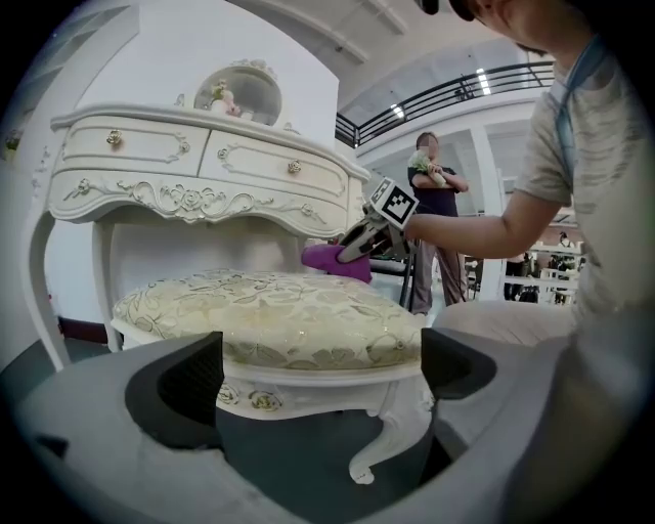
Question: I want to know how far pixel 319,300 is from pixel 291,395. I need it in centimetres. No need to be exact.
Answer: 9 cm.

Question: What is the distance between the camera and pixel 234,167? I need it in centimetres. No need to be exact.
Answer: 27 cm.

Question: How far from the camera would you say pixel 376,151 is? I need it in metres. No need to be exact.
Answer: 2.68 m.

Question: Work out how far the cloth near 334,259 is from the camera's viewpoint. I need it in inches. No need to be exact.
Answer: 13 in.

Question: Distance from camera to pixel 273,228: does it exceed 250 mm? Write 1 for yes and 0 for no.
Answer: 1

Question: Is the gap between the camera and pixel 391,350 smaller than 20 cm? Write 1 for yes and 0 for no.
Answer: 1

